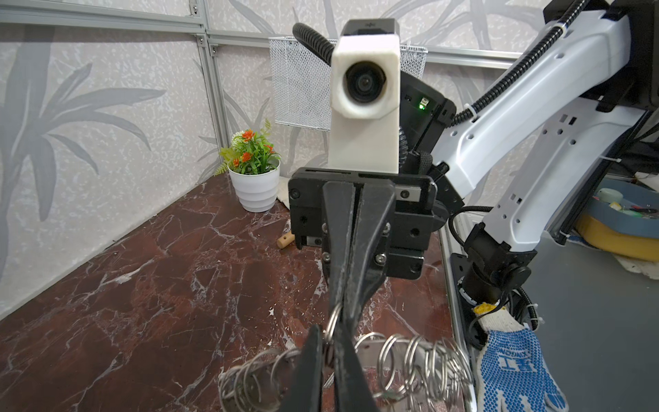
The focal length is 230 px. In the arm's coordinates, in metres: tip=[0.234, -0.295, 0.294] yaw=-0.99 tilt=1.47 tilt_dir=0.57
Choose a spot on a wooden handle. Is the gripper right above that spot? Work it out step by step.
Wooden handle: pixel (285, 241)
Spot straight below the gripper: below the image
Gap right in the image ≈ -0.082 m
Gap up in the image ≈ 0.348 m
Image right, in the arm's axes = (cos(yaw), sin(yaw)) = (cos(-0.99), sin(-0.99)) = (0.549, -0.836)
Image up, in the arm's axes = (-sin(yaw), cos(yaw)) = (0.836, 0.549)
Move = gap right × image right + gap up × image up = -0.082 × (0.549, -0.836) + 0.348 × (0.836, 0.549) = (0.246, 0.260) m
Goal = tip + move = (0.234, -0.295) + (0.246, 0.260) = (0.480, -0.035) m
Distance to move = √(0.246² + 0.260²) = 0.358 m
Lined up (within 0.02 m)? 0.358 ≥ 0.02, so no
